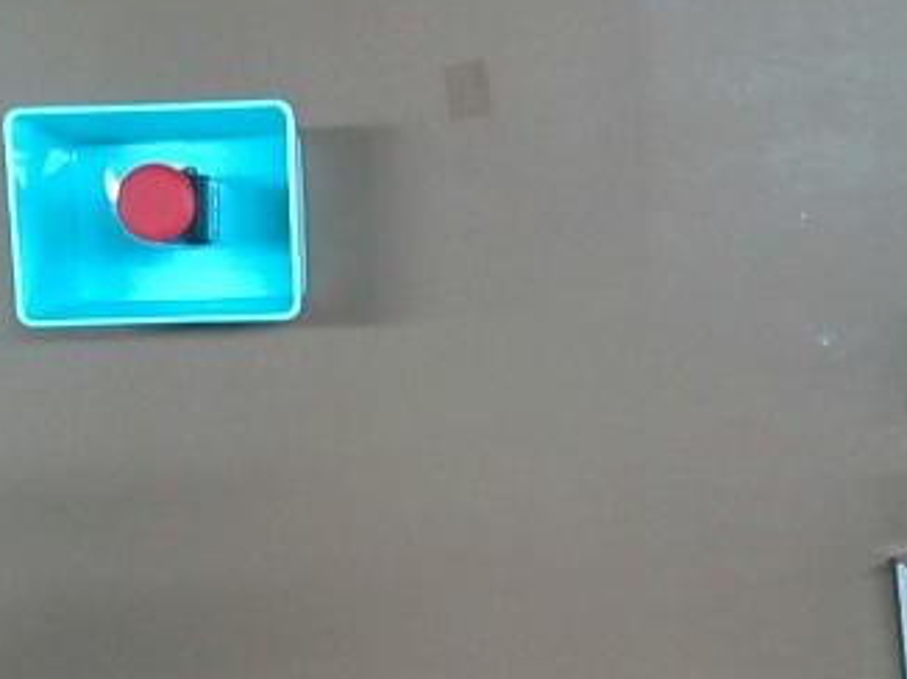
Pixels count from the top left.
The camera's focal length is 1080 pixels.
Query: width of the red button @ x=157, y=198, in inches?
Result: 1.5 inches
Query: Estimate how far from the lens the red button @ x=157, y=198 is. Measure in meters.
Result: 0.526 meters
